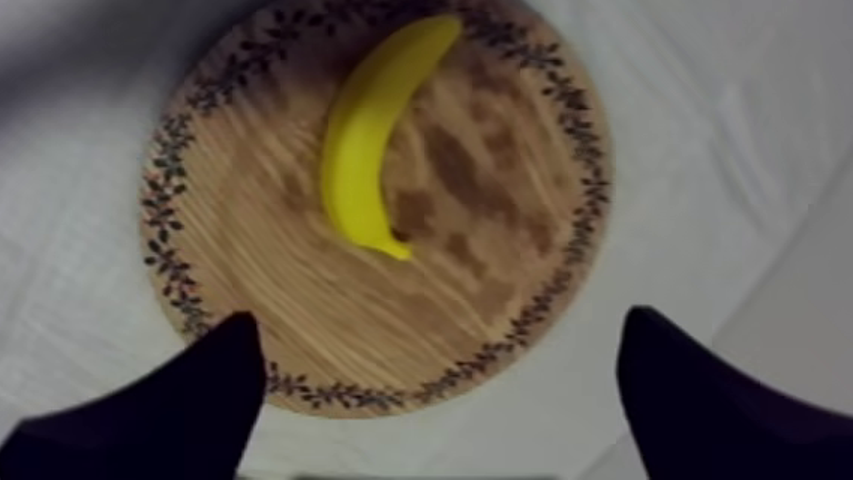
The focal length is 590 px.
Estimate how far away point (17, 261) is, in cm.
27.2
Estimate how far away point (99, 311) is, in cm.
30.6
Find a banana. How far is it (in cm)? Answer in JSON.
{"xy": [374, 132], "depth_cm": 28.9}
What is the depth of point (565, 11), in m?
0.339
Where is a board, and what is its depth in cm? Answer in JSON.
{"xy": [507, 216], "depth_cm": 38.1}
